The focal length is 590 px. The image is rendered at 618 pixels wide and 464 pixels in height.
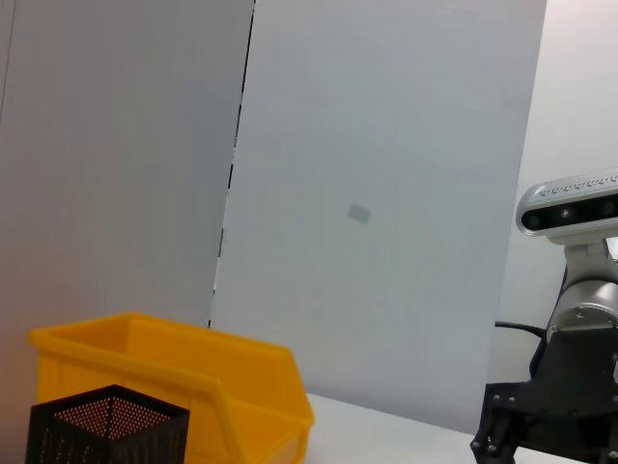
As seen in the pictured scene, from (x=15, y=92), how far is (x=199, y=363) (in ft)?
0.969

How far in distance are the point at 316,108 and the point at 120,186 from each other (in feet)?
1.054

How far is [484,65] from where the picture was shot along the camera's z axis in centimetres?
79.0

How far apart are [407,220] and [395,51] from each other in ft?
0.766

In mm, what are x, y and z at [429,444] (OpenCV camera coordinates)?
(149, 248, 698)

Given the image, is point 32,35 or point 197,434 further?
point 32,35

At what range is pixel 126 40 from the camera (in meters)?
0.613

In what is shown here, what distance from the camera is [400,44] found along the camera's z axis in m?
0.812

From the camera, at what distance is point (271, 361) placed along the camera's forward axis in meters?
0.558

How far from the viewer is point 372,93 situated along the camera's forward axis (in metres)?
0.821

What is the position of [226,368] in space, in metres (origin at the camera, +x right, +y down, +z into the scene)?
(-0.074, 0.131, 0.573)

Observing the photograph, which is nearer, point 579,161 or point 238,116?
point 238,116

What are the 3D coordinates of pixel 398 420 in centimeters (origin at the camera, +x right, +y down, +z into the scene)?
(12.3, 24.1, 76.1)

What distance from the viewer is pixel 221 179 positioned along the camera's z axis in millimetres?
843

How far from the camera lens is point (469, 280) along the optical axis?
797mm

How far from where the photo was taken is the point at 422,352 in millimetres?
811

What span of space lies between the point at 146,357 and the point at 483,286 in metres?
0.449

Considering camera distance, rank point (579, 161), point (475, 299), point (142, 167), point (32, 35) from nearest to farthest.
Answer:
point (32, 35) → point (142, 167) → point (475, 299) → point (579, 161)

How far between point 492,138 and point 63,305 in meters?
0.566

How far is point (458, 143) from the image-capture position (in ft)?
2.617

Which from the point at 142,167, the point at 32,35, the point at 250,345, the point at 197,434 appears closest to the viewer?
the point at 197,434

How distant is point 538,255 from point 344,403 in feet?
6.069

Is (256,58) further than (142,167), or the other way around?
(256,58)
